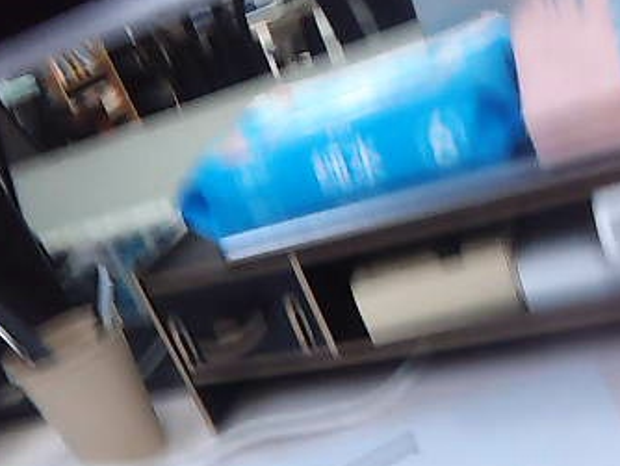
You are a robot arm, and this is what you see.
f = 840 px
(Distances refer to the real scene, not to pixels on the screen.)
The Euclidean distance from pixel x=470, y=437 to pixel x=19, y=177 measures 55.9 centimetres.
The photo places pixel x=470, y=437 at a depth of 43.0 centimetres.
Between pixel x=65, y=30 and pixel x=400, y=30, the one closer to the camera is pixel x=65, y=30.
The camera sees pixel x=19, y=177 at a depth of 82.8 centimetres.
